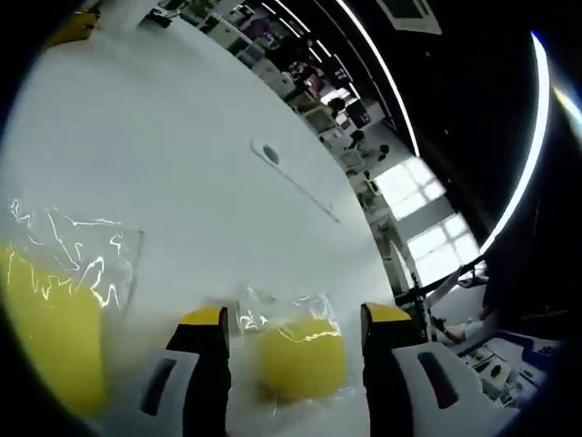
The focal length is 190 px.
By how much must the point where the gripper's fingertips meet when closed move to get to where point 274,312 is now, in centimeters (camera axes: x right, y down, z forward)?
(-1.6, 3.8, 4.0)

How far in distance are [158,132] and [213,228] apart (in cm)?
11.5

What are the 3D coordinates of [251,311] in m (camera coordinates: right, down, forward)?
(-0.036, 0.078, 0.145)

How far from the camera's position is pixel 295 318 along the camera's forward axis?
0.601 feet

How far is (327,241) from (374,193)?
4.649m

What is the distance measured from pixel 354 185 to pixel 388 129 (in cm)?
338.2

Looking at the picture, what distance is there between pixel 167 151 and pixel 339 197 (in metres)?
0.563

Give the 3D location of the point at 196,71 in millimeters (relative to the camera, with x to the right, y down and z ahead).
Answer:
(-191, -287, 258)

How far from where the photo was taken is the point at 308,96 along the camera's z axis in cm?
245.8

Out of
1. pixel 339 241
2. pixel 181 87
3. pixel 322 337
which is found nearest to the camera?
pixel 322 337

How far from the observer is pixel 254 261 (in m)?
0.180

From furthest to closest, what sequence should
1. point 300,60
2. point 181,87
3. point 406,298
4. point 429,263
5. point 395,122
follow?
1. point 395,122
2. point 429,263
3. point 300,60
4. point 406,298
5. point 181,87

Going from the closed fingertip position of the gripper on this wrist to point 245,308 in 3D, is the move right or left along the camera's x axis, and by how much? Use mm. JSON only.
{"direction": "left", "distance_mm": 38}

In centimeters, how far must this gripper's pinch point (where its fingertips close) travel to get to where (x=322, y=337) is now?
5.7

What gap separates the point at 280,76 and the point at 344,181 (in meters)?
2.207

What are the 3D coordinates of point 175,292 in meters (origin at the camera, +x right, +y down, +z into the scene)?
(-0.078, 0.049, 0.102)

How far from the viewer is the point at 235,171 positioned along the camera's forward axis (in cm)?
22.5

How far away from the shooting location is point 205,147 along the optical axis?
195mm

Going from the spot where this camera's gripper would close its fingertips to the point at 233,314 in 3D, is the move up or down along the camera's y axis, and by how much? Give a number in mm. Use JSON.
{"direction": "down", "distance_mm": 23}

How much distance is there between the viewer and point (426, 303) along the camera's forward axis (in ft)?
2.303

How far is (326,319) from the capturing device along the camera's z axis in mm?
227

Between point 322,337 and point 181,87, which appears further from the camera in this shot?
point 181,87

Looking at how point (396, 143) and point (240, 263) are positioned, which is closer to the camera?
point (240, 263)

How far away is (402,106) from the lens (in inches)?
136.88

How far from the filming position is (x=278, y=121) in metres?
0.505

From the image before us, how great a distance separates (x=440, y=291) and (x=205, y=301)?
1.025 metres

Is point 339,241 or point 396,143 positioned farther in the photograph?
point 396,143
